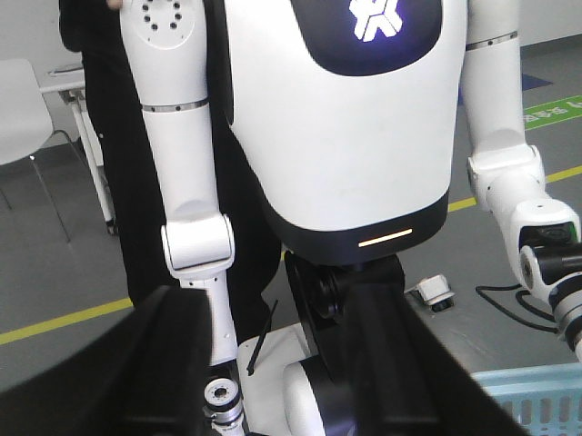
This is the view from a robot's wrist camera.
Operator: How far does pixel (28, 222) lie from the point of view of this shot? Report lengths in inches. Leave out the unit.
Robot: 105.9
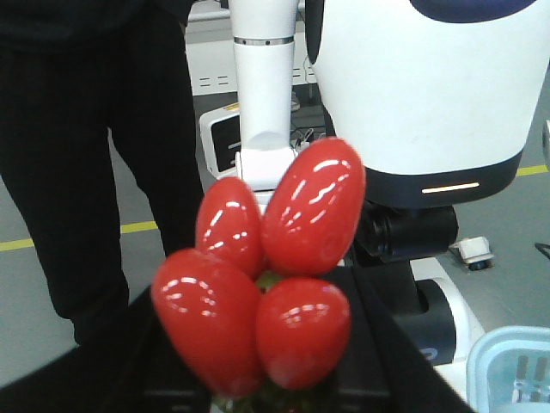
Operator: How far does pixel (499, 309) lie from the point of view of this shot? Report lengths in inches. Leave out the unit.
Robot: 56.7
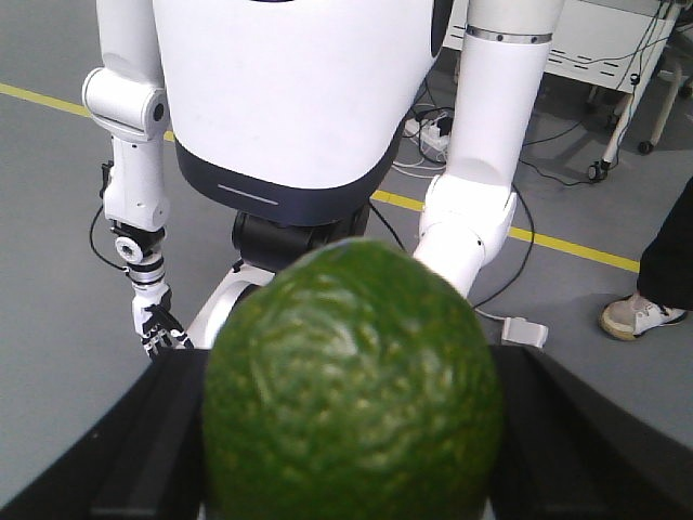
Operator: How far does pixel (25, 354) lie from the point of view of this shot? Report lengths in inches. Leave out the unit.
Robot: 56.4
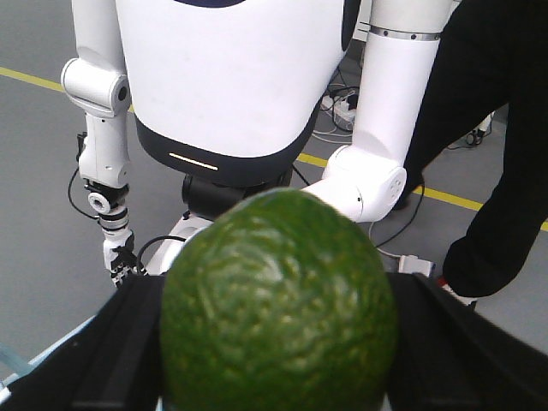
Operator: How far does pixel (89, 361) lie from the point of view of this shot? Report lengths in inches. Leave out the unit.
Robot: 3.1
